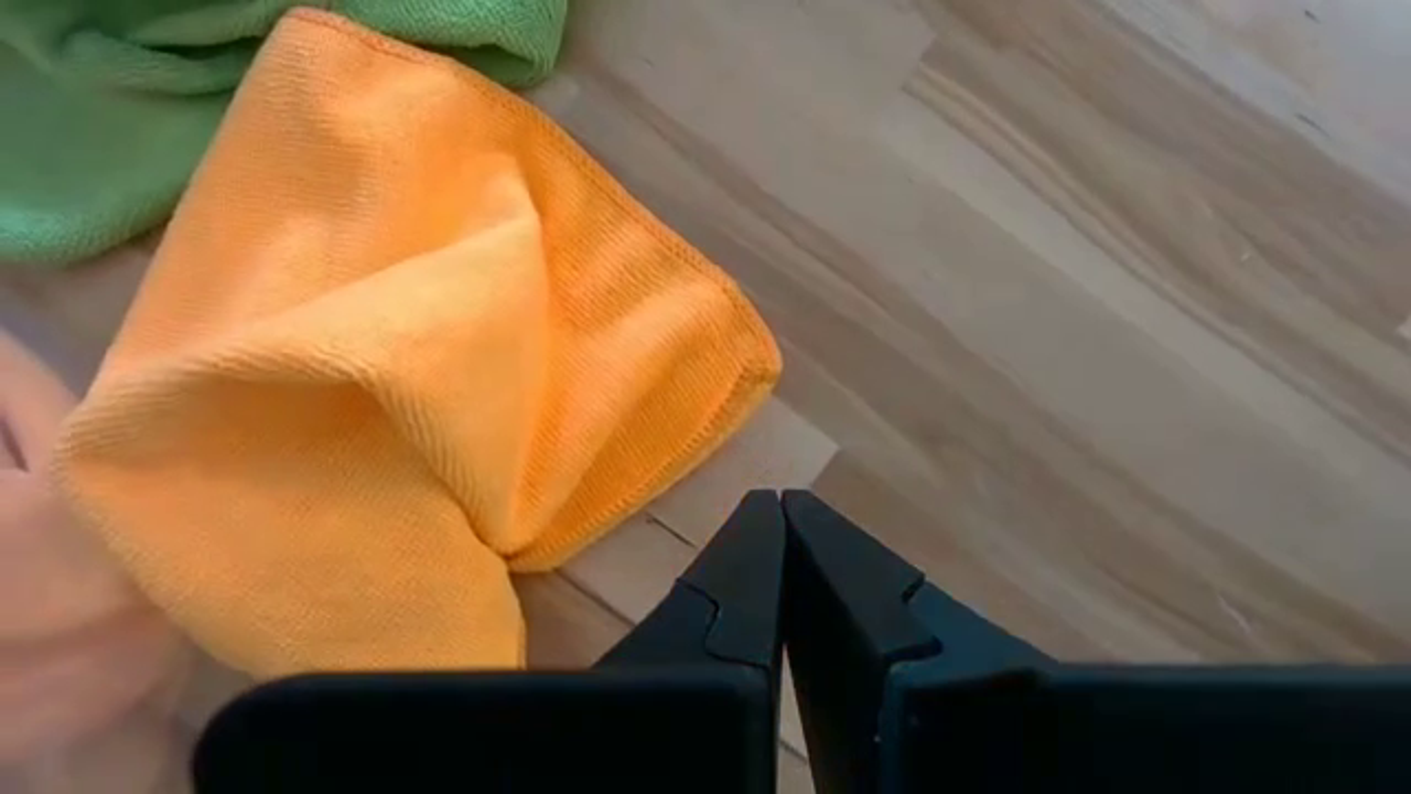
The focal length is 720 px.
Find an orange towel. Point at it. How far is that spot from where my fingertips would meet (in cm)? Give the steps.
Where the fingertips would meet: at (791, 523), depth ≈ 10.9 cm
Orange towel: at (419, 420), depth ≈ 16.8 cm
Forward = object depth − fingertip depth = 16.8 − 10.9 = 5.9 cm
Right of the fingertips ≈ -8.1 cm
Down from the fingertips ≈ -1.4 cm
Total distance = √(forward² + right² + down²) = √(5.9² + (-8.1)² + (-1.4)²) = 10.1 cm
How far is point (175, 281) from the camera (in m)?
0.221
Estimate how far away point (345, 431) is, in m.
0.172
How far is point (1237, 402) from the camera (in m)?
0.225
